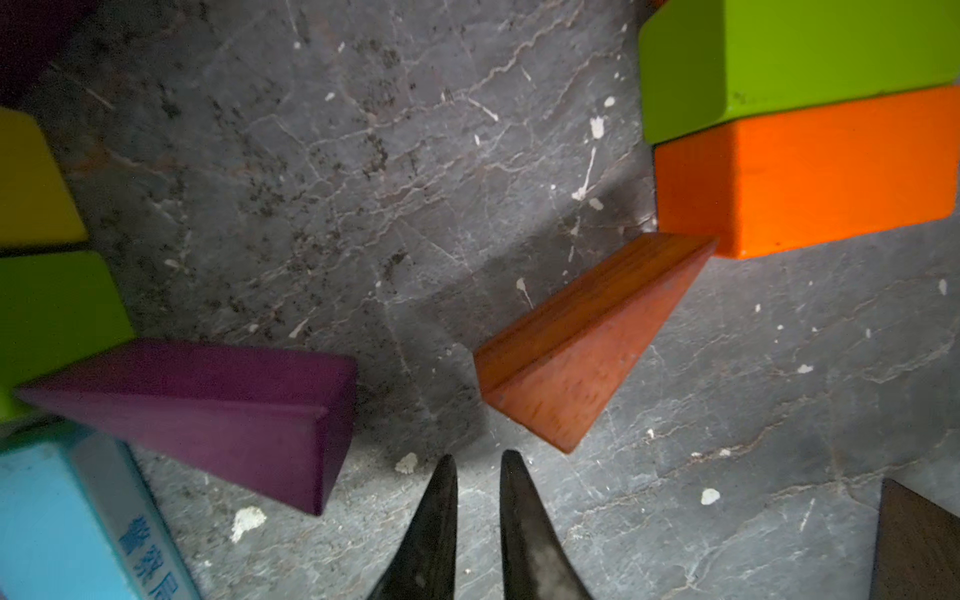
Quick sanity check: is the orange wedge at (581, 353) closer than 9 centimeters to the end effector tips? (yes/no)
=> Yes.
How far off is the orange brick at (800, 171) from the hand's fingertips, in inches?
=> 4.2 inches.
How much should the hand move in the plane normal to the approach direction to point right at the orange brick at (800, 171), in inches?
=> Right 2.9 inches; up 3.0 inches.
